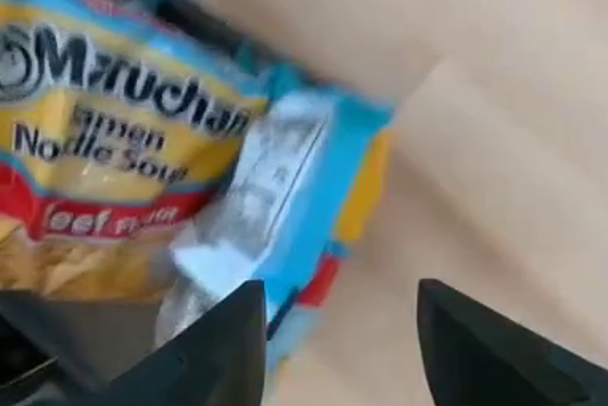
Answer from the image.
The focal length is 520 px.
Aiming the tool tip at the yellow-orange Maruchan packet without moving forward requires nine centimetres to the left and three centimetres up.
Depth-wise, along the approach, the yellow-orange Maruchan packet lies in front of the fingers by five centimetres.
